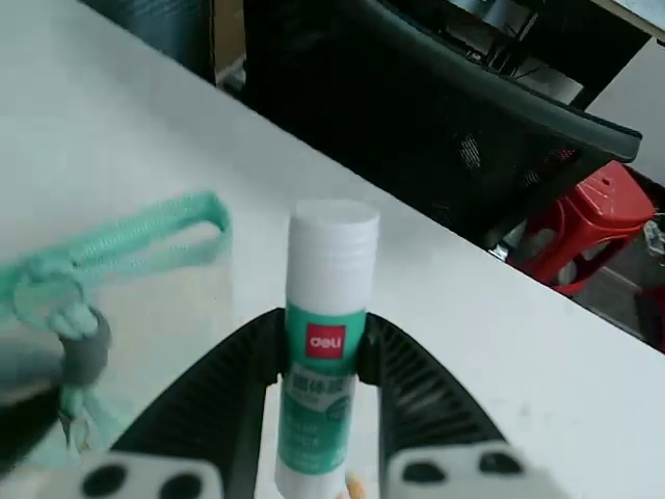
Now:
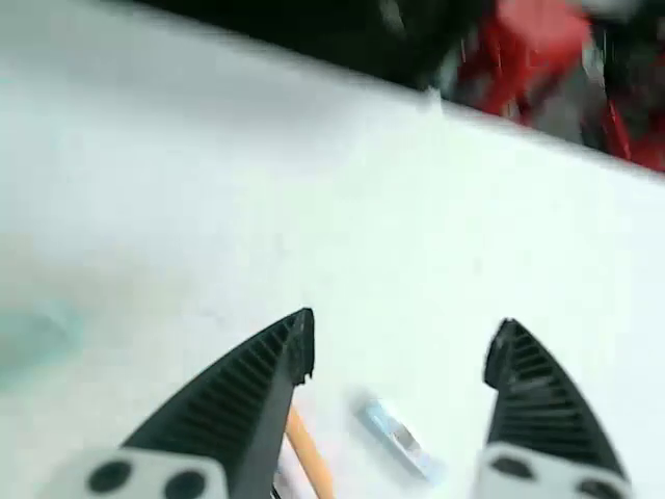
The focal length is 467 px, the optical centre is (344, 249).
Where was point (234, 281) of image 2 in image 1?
hidden
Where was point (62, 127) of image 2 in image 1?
[249, 238]
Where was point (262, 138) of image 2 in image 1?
[381, 277]
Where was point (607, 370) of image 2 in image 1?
out of view
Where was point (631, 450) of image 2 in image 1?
out of view
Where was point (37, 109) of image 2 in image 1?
[235, 221]
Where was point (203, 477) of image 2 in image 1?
on the gripper
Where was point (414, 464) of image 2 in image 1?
out of view
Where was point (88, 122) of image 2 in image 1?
[267, 238]
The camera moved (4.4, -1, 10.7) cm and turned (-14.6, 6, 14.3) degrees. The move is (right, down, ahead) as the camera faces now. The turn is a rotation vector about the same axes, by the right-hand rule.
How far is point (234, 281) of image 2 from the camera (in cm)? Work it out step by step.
Match in image 1: hidden, so can't triangulate
Depth: about 31.1 cm
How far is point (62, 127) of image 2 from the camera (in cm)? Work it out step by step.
Match in image 1: (249, 238)
Lens distortion: small
Corrected for the turn = (249, 238) rotated by (14.6, -6, -14.3) degrees = (178, 147)
Disparity in x = 178 - 62 = 116 px
Pixels from centre = 178 - 344 = -166 px
Depth = (focal length * move right - pixels from centre * move ahead) / disparity = (467 * 4.4 - (-166) * 10.7) / 116 = (2054.8 - (-1776.2)) / 116 = 3831 / 116 = 33.0 cm
